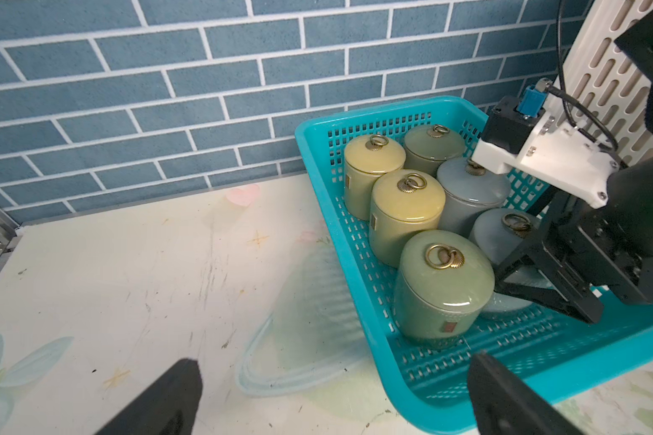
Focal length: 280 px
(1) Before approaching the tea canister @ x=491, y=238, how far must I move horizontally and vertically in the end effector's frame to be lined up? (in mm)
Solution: 150mm to the right and 65mm down.
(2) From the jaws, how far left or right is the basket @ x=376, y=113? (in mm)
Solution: 61mm to the right.
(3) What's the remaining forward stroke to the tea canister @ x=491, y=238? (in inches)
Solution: Approximately 6.4in.
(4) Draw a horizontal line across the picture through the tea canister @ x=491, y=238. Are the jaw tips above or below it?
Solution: Below.
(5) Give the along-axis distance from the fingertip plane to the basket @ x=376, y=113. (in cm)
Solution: Approximately 35.6cm.
